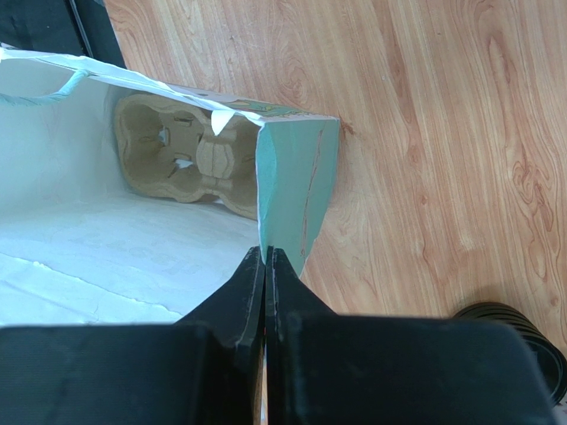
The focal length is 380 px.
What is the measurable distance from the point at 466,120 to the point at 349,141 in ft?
0.38

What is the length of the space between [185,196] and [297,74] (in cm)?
16.8

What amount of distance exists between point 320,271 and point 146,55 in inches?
11.78

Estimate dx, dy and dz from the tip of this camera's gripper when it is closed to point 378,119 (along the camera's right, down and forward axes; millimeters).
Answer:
(105, -112, 246)

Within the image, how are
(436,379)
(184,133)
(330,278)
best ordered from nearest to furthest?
(436,379), (184,133), (330,278)

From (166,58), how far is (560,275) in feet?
1.57

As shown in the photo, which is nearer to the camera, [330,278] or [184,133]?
[184,133]

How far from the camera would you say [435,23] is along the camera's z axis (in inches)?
14.71

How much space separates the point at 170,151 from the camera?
1.264 feet

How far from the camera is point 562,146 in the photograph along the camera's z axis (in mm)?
392

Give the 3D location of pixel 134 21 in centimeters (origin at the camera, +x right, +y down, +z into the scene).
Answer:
(-15.4, -19.9, 38.5)

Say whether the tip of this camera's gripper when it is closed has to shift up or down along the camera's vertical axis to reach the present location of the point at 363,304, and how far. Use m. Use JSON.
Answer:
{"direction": "down", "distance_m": 0.088}

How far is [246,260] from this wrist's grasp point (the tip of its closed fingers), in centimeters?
2.4

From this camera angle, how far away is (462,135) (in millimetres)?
394

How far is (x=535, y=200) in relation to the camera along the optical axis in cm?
40.5

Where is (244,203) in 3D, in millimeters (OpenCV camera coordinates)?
(-39, -9, 372)

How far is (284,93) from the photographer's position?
39.4cm

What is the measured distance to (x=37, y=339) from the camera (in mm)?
32

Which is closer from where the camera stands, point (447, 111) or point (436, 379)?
point (436, 379)

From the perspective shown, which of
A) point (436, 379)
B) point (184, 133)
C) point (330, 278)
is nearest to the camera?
point (436, 379)

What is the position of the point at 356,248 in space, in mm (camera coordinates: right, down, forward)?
(80, 40, 425)

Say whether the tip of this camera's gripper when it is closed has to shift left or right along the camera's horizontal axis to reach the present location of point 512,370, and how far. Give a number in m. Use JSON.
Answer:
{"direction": "right", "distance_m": 0.027}

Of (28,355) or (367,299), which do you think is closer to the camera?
(28,355)

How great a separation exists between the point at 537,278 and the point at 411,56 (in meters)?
0.27

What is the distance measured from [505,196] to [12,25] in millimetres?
550

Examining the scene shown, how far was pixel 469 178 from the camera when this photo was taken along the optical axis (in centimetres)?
40.3

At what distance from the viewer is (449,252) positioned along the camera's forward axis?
42.0cm
